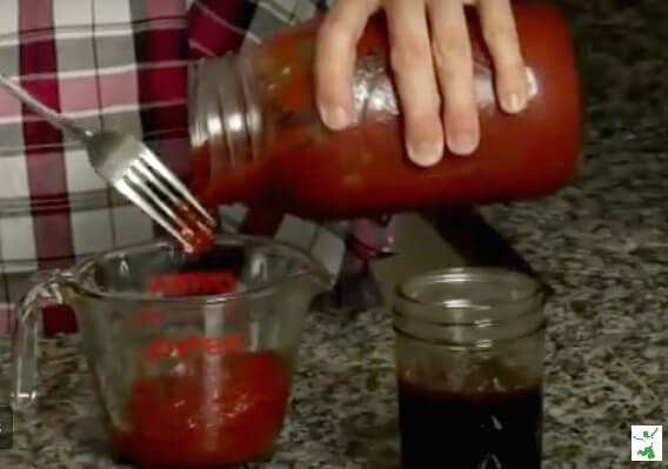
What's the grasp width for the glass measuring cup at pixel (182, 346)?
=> 10.5 centimeters
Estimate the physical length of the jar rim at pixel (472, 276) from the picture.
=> 7.0 centimeters
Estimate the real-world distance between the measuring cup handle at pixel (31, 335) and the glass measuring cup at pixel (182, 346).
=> 7.8 centimeters
